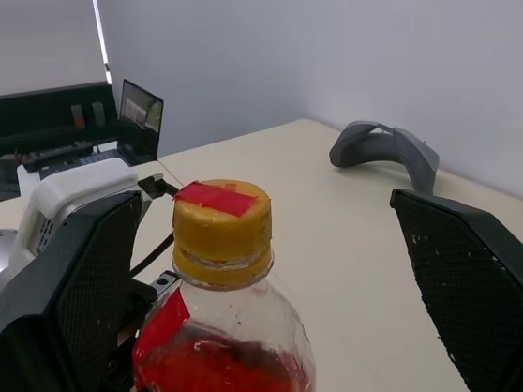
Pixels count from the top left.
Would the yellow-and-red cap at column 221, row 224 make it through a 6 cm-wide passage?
yes
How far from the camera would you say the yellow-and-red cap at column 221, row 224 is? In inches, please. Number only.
3.5
